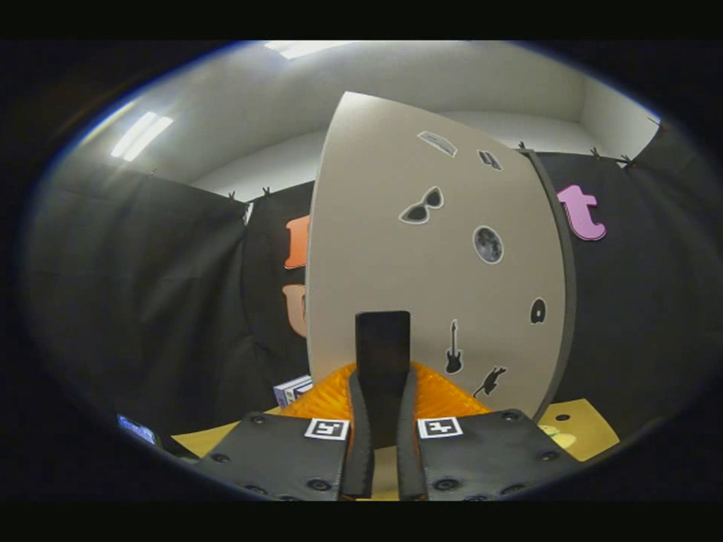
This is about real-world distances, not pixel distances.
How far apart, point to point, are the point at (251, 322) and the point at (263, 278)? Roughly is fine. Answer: 11 inches.
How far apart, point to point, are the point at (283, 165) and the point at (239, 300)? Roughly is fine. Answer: 53 inches.
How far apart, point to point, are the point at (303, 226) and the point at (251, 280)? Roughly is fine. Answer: 17 inches.
